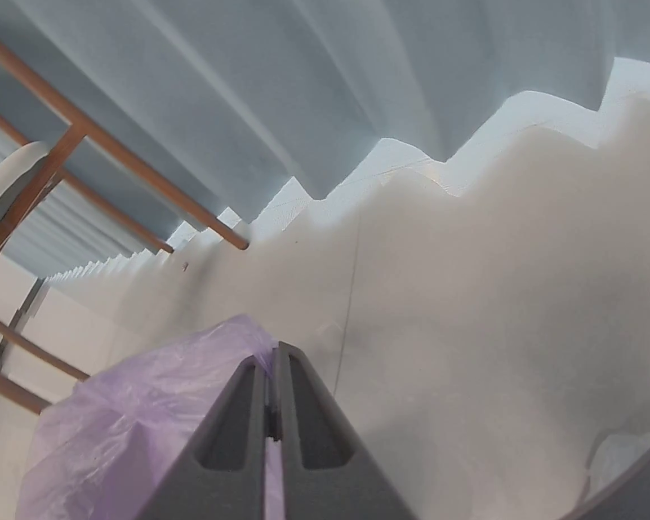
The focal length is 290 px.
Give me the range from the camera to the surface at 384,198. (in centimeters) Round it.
About 49 cm

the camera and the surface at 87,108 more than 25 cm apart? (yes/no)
Yes

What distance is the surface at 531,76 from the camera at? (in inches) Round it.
About 13 in

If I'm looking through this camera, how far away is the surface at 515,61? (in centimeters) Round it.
About 32 cm

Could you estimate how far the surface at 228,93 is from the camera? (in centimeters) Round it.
About 34 cm

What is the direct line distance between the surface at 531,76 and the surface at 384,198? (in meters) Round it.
About 0.29 m

